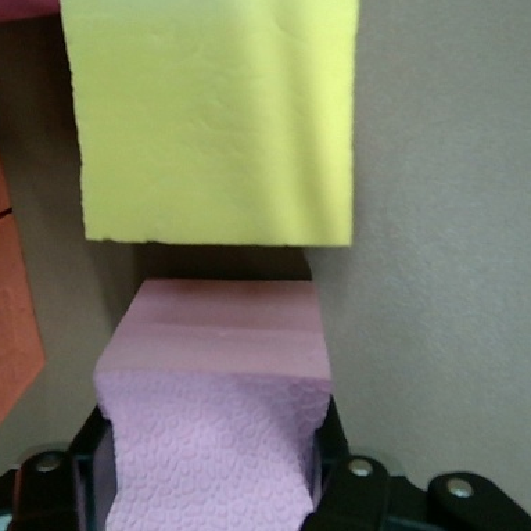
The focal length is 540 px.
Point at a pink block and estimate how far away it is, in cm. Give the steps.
Location: (212, 379)
Opposite edges: (110, 420), (322, 420)
Size in pixels = 322 - 110 = 212 px
True size ≈ 5.4 cm
Distance from the camera = focal length · true size / size in pixels = 540 · 5.4 / 212 = 13.8 cm
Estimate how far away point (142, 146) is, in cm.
12.0
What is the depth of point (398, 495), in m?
0.11
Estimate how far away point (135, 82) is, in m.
0.12
